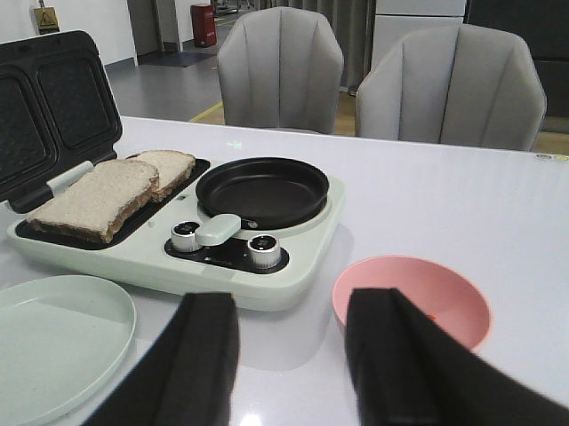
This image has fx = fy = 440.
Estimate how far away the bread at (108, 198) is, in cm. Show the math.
Actual size ≈ 13.2 cm
Edges: (61, 234), (153, 166)
Apparent size = √((153 - 61)² + (234 - 166)²) = 114 px
Depth = focal length × actual size / apparent size = 440 × 13.2 / 114 = 50.9 cm
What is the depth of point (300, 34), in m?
1.705
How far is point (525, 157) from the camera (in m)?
0.797
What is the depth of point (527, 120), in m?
1.089
